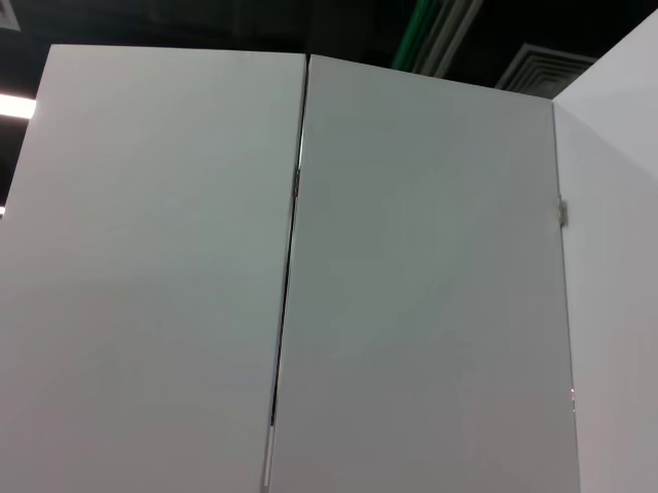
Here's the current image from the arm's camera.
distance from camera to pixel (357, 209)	90 cm
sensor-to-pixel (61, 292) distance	80 cm
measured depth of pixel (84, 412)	75 cm
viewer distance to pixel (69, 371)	76 cm
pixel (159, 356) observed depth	79 cm
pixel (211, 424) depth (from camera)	76 cm
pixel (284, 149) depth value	92 cm
